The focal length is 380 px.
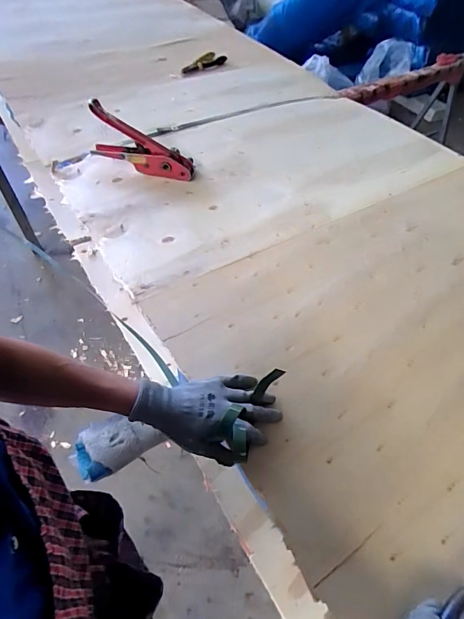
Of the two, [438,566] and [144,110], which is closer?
[438,566]

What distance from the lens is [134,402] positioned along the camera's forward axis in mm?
491

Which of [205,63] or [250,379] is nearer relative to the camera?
[250,379]

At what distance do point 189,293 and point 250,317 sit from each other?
0.397 feet

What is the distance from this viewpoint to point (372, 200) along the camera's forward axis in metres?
0.91

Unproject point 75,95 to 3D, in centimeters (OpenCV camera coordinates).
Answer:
(-46.1, -63.3, 113.6)

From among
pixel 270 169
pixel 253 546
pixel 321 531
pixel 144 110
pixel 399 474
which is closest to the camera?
pixel 321 531

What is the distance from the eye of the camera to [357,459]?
1.779ft

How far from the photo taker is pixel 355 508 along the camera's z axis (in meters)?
0.51

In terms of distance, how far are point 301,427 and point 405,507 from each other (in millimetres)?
175

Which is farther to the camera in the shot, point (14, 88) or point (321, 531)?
point (14, 88)

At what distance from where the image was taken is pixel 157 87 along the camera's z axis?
126.3 cm

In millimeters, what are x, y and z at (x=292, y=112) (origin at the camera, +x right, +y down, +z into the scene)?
(181, -588, 1146)

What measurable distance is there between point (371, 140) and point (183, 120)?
1.746 ft

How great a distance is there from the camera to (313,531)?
48.6 centimetres

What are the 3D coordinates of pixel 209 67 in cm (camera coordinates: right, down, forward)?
(-8.0, -88.0, 140.4)

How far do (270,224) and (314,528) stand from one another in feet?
1.91

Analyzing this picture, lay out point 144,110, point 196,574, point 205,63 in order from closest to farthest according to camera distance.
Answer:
point 144,110, point 196,574, point 205,63

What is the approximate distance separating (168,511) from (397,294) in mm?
1135

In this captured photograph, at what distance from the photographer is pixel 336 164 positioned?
3.271 ft

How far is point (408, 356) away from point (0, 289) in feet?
6.89

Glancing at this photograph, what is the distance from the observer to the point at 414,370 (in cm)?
62.4

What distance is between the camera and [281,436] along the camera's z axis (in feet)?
1.76
